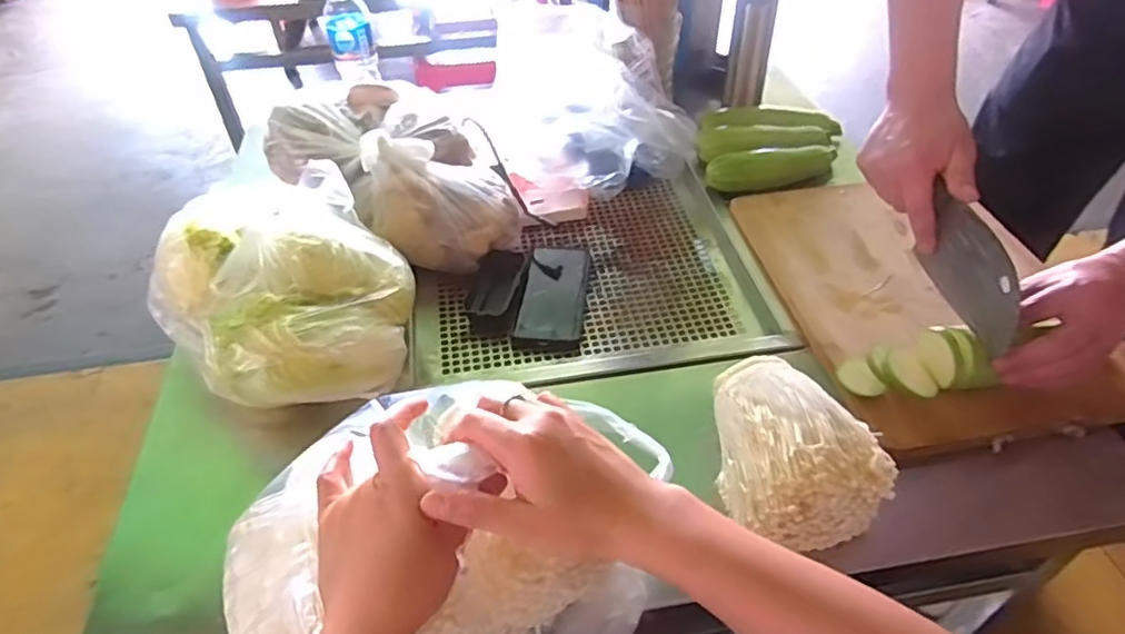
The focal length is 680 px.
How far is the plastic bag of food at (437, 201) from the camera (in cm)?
79.8
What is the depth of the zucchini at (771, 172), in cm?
92.7
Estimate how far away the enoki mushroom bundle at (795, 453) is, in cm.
57.6
